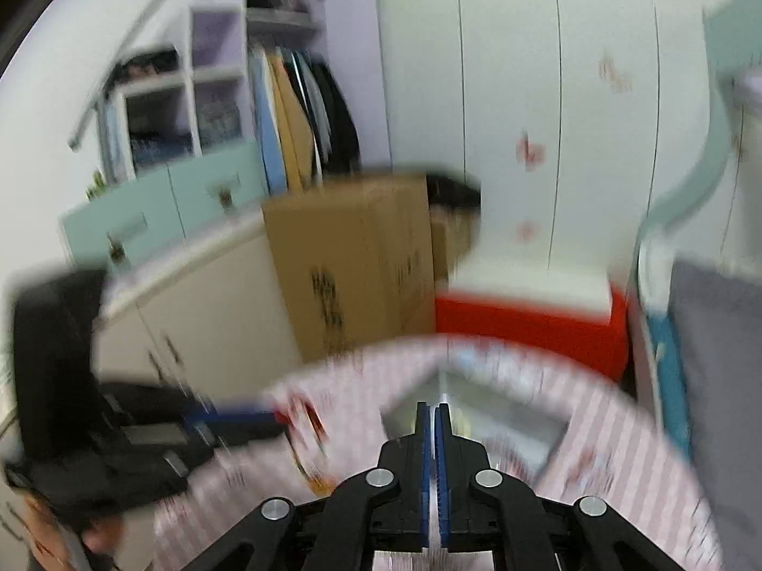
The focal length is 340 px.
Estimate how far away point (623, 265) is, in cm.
124.4
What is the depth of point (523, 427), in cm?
30.4
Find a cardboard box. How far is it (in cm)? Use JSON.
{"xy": [349, 245], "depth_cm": 86.0}
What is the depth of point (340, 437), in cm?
34.1
